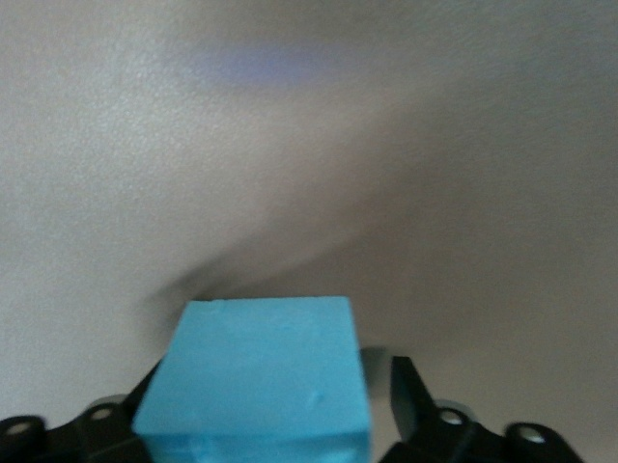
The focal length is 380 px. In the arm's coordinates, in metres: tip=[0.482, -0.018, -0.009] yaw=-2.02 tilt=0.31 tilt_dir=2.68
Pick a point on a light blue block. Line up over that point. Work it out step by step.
Light blue block: pixel (261, 387)
Going straight down, the gripper lands at: (288, 377)
Gap right in the image ≈ -0.003 m
Gap up in the image ≈ 0.041 m, ignoring height (the point only appears below the landing spot because of the viewpoint)
Image right, in the arm's axes = (cos(yaw), sin(yaw)) = (cos(-2.02), sin(-2.02)) = (-0.434, -0.901)
Image up, in the arm's axes = (-sin(yaw), cos(yaw)) = (0.901, -0.434)
Move = gap right * image right + gap up * image up = -0.003 * (-0.434, -0.901) + 0.041 * (0.901, -0.434) = (0.038, -0.015) m
Target = tip + move = (0.482, -0.018) + (0.038, -0.015) = (0.520, -0.033) m
Distance to move = sqrt(0.038^2 + (-0.015)^2) = 0.041 m
Lined up before the move (within 0.02 m)? 0.041 >= 0.02, so no
